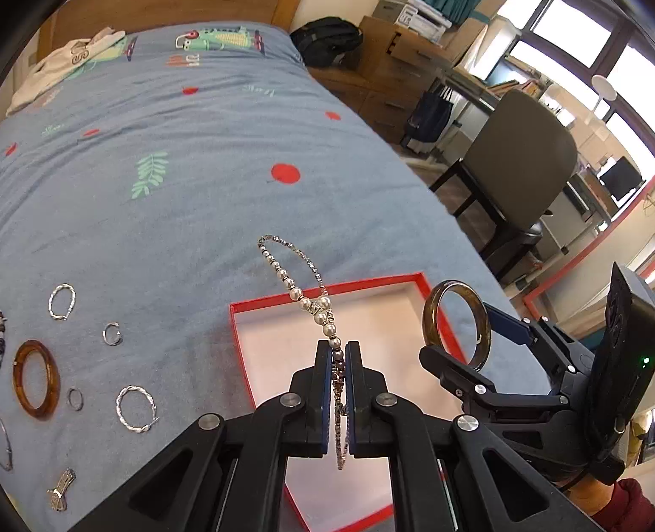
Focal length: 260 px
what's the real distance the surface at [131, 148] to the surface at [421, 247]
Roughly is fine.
Somewhere around 0.48 meters.

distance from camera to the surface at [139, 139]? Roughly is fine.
Roughly 0.32 meters.

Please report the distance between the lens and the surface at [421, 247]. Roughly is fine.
About 0.36 meters from the camera.

